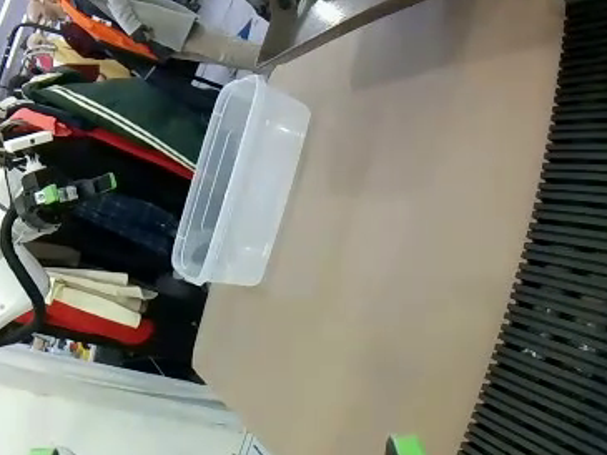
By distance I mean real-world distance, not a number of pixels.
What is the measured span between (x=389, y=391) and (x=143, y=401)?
1.712 meters

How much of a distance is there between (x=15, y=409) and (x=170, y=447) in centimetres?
57.4

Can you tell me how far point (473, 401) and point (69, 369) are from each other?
2.001 meters

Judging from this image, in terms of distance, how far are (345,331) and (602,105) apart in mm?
379

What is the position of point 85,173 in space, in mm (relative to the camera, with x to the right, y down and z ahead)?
(-724, -191, 1915)

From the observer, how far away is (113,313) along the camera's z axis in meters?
2.059

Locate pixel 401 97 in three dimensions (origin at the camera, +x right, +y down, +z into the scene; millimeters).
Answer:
(118, -155, 696)

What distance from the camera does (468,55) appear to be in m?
0.594

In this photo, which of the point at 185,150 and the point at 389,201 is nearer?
the point at 389,201

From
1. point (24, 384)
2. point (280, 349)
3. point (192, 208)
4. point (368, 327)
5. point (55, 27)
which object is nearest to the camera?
point (368, 327)

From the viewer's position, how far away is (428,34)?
67.6 centimetres

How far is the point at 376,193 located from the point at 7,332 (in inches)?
25.14

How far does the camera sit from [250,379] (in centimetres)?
84.5

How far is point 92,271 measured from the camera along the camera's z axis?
2.015 metres

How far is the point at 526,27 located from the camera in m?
0.521

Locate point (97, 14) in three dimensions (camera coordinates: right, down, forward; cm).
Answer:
(-116.5, -128.1, 322.6)

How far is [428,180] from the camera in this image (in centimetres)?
60.7

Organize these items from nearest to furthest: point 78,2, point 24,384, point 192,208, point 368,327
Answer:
1. point 368,327
2. point 192,208
3. point 24,384
4. point 78,2

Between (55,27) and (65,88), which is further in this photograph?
(55,27)

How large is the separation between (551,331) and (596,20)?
0.243m

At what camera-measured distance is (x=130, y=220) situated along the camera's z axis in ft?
6.495

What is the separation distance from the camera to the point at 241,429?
215.5cm
